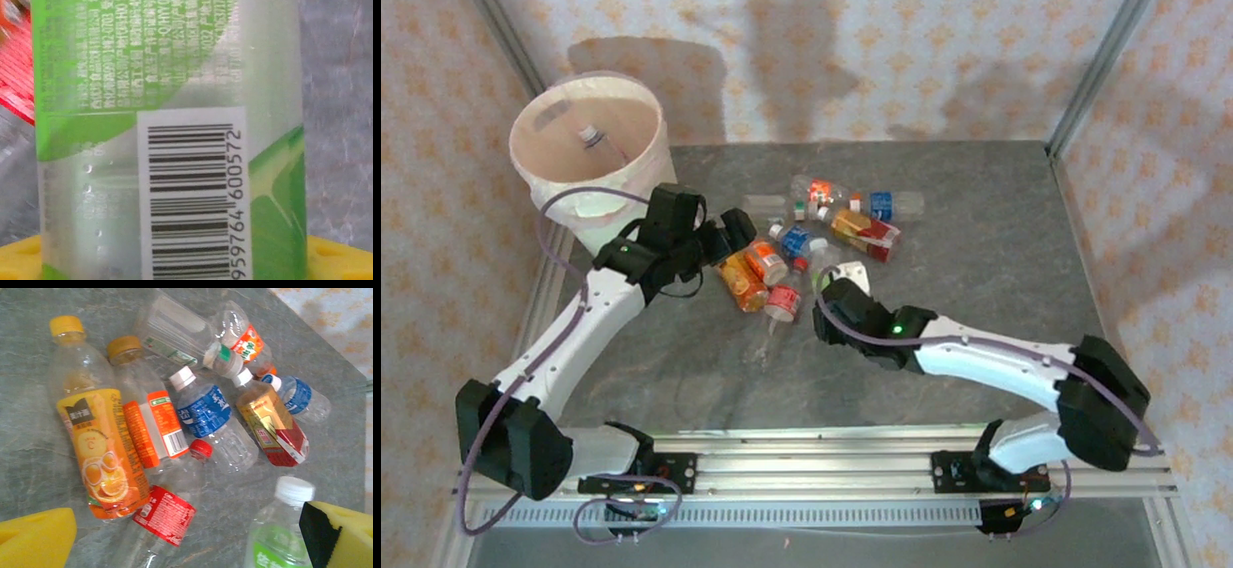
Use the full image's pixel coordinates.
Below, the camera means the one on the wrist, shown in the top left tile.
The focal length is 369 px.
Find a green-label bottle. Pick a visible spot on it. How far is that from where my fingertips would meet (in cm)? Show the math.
Where the fingertips would meet: at (182, 249), depth ≈ 9.3 cm
Green-label bottle: at (167, 77), depth ≈ 6.4 cm
Forward = object depth - fingertip depth = 6.4 - 9.3 = -2.9 cm
Right of the fingertips ≈ -0.3 cm
Down from the fingertips ≈ -4.1 cm
Total distance = √(forward² + right² + down²) = √((-2.9)² + (-0.3)² + (-4.1)²) = 5.0 cm
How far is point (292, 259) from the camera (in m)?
0.064
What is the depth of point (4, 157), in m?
0.224
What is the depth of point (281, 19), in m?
0.067
